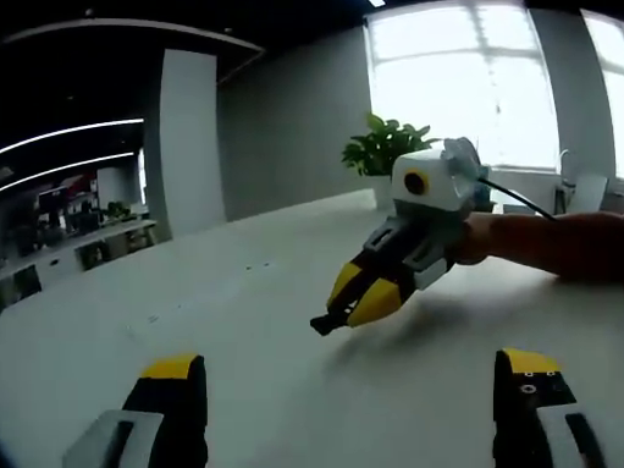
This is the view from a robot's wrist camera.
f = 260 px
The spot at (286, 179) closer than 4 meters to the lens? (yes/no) Yes.
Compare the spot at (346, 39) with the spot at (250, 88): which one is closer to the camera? spot at (346, 39)
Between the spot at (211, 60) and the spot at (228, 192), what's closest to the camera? spot at (211, 60)
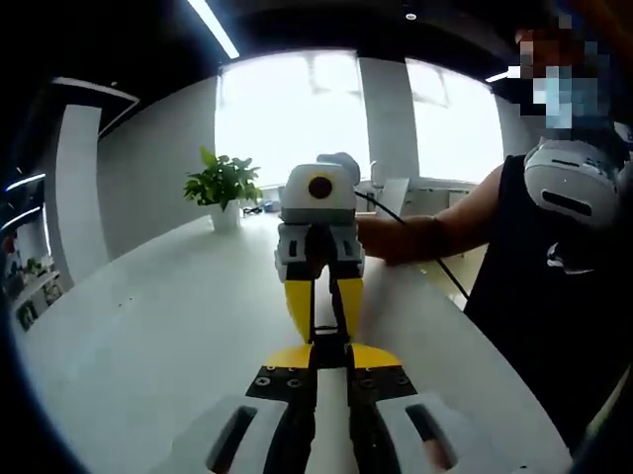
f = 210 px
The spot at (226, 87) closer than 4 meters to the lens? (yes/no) Yes.
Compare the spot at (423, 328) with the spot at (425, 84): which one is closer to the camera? spot at (423, 328)
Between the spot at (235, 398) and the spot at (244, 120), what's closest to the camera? spot at (235, 398)
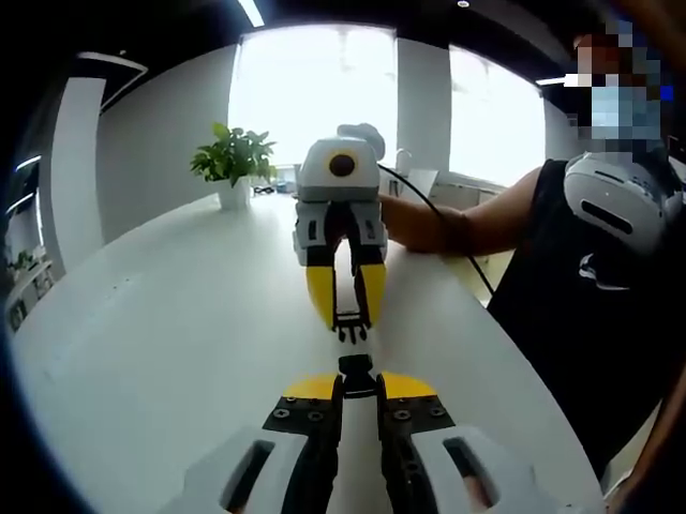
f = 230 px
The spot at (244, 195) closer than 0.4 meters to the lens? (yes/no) No.
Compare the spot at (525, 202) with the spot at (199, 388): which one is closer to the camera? spot at (199, 388)
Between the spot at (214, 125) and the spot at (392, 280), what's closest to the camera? spot at (392, 280)
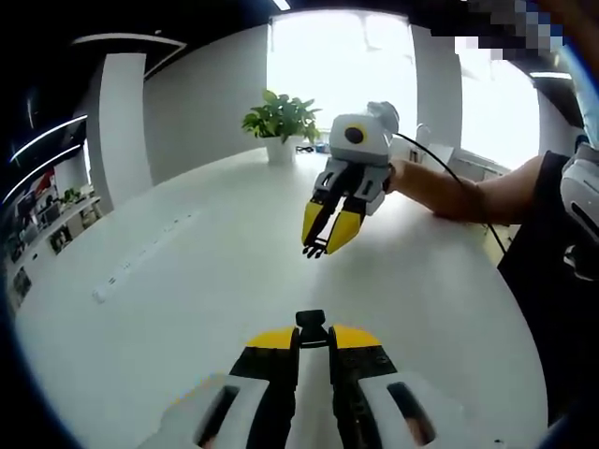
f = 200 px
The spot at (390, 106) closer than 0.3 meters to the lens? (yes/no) Yes.
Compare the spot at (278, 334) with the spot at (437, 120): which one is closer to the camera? spot at (278, 334)
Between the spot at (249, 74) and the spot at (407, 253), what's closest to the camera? spot at (407, 253)
